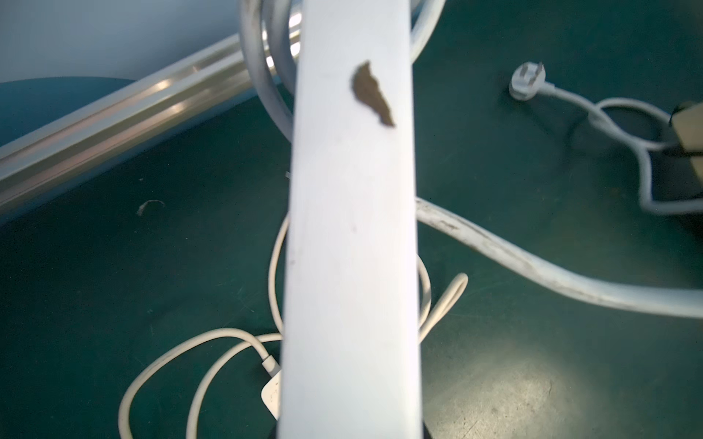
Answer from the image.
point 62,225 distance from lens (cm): 28
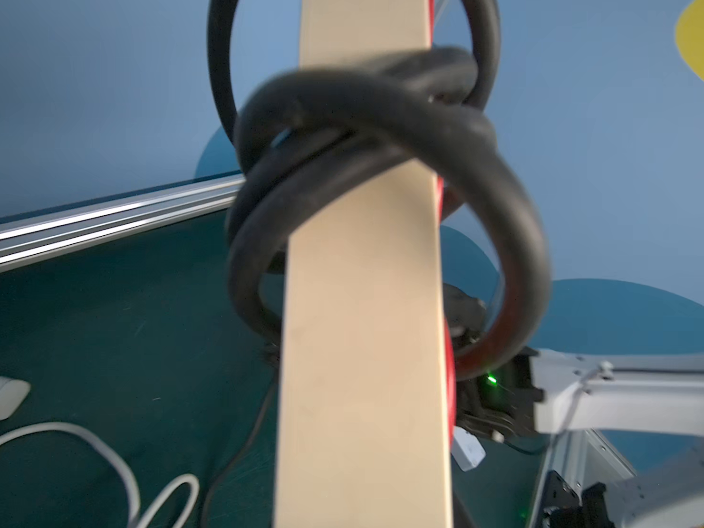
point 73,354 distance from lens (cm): 36
